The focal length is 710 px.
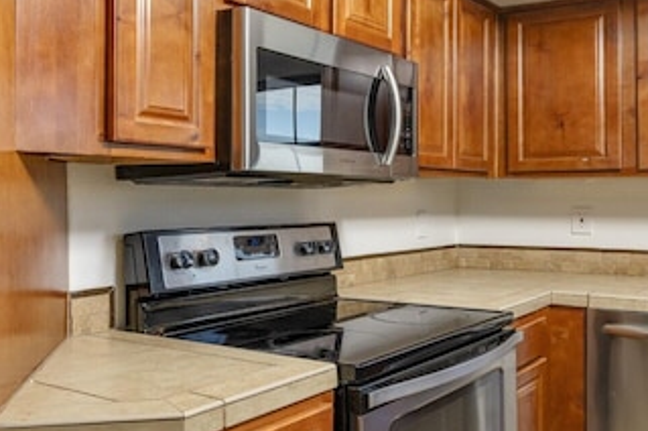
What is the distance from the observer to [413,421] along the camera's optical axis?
5.40ft

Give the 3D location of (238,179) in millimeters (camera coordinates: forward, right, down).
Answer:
(1943, -221, -97)

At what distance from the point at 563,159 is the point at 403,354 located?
1451mm

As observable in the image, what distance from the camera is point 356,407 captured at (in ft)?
4.78

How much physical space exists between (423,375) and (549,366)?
99 cm

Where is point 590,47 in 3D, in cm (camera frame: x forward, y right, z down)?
(263, 104, -66)

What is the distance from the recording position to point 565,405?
241 centimetres

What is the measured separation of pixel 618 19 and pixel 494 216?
1049 mm

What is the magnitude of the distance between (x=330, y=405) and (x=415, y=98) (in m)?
1.13

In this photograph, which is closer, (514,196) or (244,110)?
(244,110)

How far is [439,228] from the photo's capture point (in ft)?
10.4

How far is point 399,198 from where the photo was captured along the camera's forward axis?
2.90 metres

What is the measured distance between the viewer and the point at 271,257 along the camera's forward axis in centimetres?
216

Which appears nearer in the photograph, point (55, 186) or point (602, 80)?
point (55, 186)

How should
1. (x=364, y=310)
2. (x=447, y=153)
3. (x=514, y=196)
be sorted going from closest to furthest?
1. (x=364, y=310)
2. (x=447, y=153)
3. (x=514, y=196)

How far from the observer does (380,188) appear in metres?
2.80

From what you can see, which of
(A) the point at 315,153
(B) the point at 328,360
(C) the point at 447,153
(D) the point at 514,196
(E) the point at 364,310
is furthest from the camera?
(D) the point at 514,196

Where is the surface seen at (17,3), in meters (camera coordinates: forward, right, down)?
(1.31, -0.53, -0.37)

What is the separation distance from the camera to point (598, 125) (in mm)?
2612

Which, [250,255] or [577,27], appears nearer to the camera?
[250,255]

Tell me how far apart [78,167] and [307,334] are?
69 cm

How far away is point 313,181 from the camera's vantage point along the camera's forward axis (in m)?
2.11

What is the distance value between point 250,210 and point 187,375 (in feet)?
2.98
